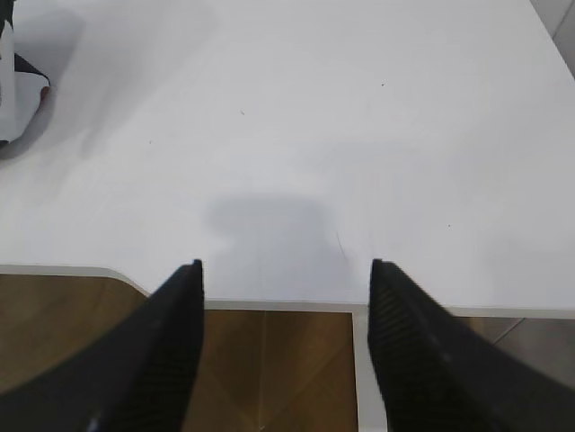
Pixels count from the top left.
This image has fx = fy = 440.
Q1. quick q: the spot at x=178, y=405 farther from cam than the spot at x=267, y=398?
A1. No.

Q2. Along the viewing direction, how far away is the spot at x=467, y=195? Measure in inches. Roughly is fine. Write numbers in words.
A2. Fifteen inches.

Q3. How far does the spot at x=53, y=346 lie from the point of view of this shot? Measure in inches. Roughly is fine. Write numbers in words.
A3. Forty-five inches.

